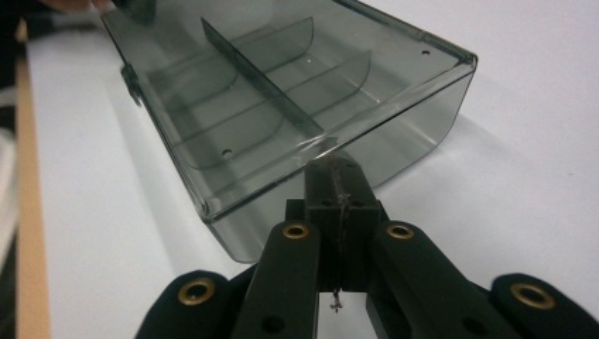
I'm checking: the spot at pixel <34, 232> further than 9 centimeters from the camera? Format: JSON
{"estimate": true}
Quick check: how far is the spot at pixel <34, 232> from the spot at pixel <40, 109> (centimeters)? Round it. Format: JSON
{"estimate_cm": 11}
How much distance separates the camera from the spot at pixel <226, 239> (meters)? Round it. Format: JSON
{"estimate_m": 0.10}
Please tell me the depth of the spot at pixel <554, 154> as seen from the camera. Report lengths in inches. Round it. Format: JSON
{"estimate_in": 6}
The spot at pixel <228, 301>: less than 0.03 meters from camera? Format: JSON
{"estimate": false}
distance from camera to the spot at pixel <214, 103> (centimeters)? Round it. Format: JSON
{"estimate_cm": 20}
